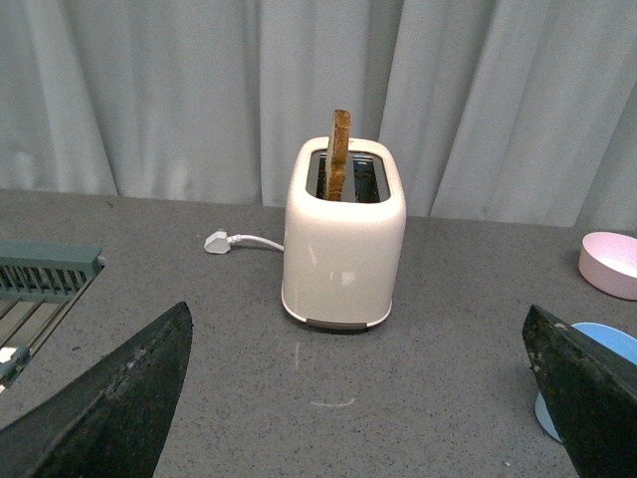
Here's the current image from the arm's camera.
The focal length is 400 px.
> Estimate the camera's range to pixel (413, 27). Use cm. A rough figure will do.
I'd estimate 55 cm.
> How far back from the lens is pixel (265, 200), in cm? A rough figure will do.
I'd estimate 74 cm.
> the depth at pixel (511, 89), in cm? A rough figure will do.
I'd estimate 58 cm.
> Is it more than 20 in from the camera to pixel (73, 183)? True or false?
True
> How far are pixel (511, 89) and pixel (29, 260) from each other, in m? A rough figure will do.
0.75 m or so.
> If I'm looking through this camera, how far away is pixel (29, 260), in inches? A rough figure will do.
Maybe 22 in.
